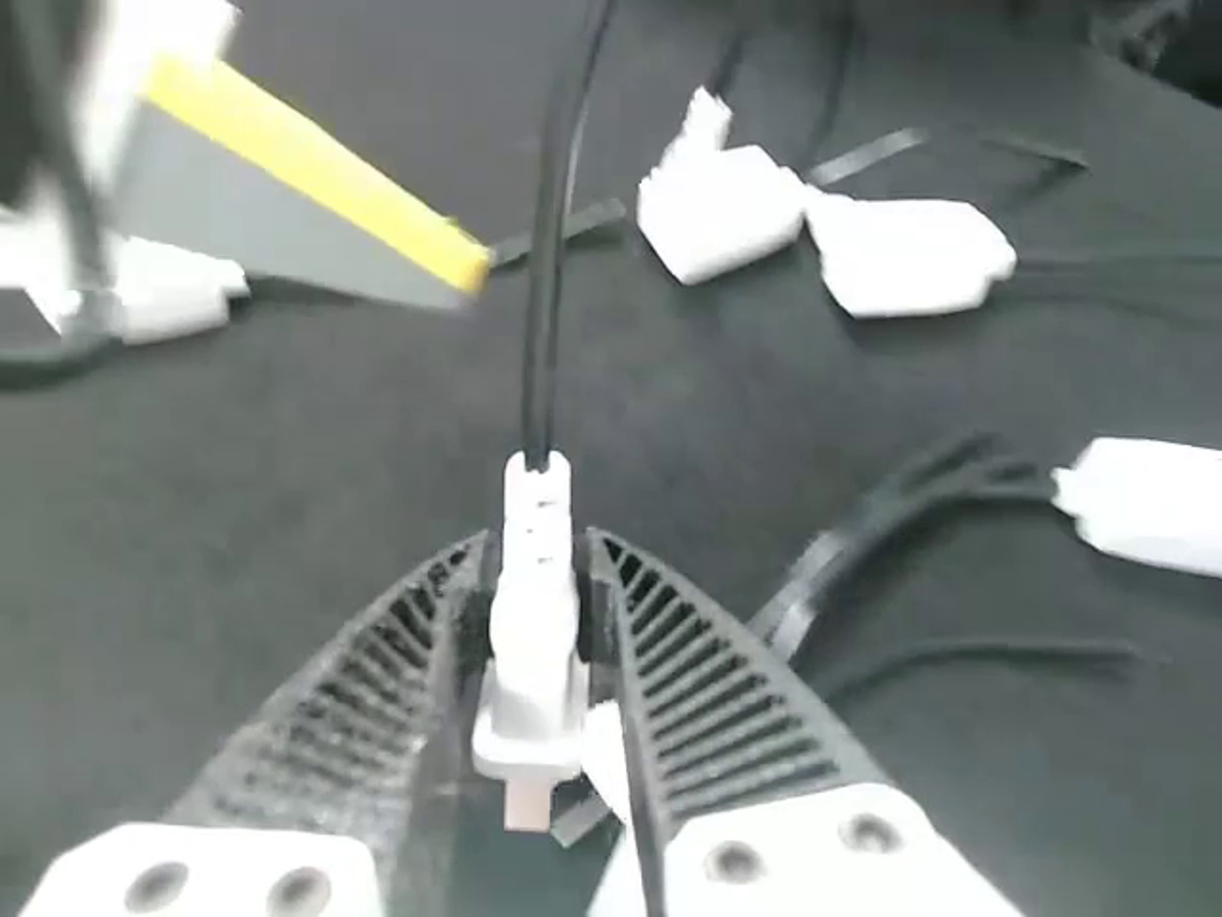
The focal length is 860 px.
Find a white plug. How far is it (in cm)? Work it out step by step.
Pixel: (718, 209)
Edge pixels: (657, 253), (761, 149)
Apparent size = √((761 - 657)² + (253 - 149)²) = 147 px
Physical size ≈ 5.2 cm
Depth = focal length × physical size / apparent size = 860 × 5.2 / 147 = 30.4 cm
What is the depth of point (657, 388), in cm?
27.0
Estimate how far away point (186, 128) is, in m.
0.109
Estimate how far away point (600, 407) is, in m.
0.265
